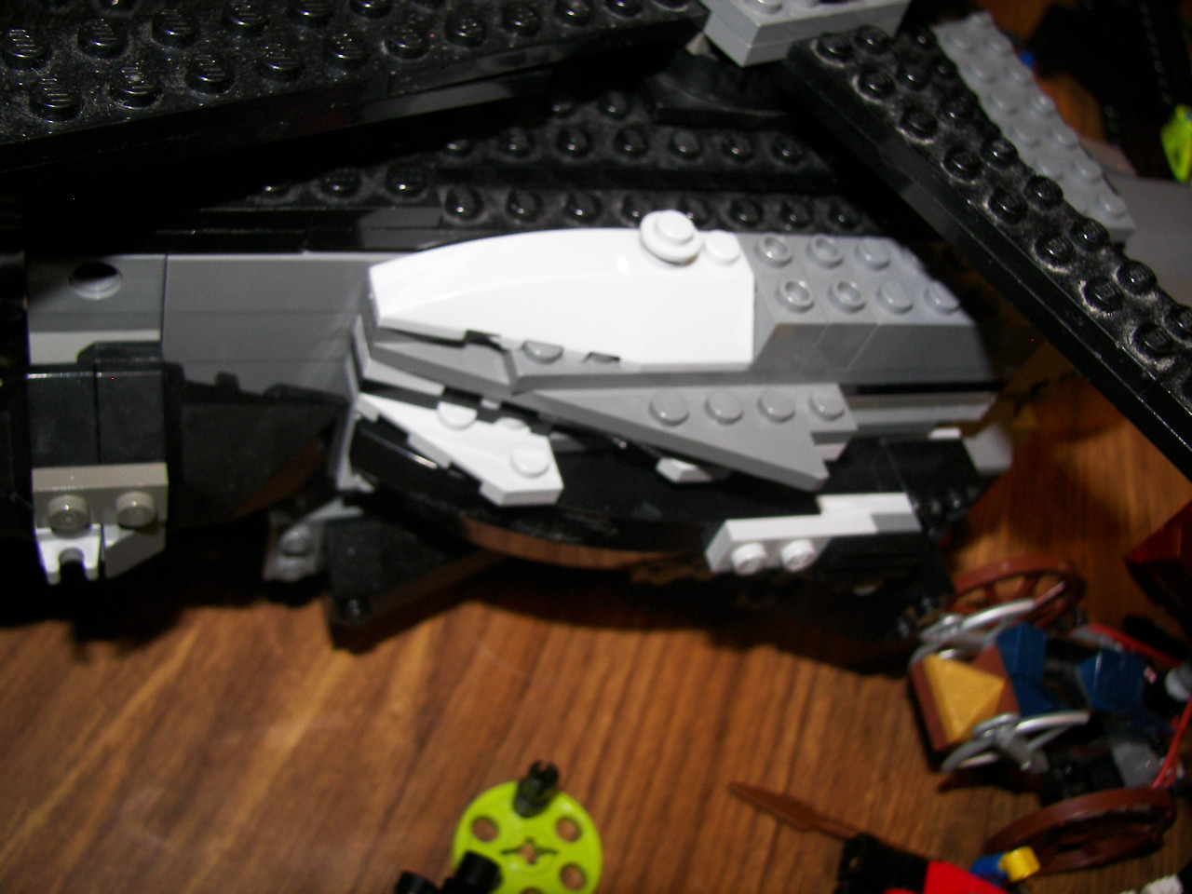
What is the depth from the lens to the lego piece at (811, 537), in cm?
18.2
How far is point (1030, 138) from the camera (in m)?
0.199
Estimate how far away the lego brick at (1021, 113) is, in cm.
20.1
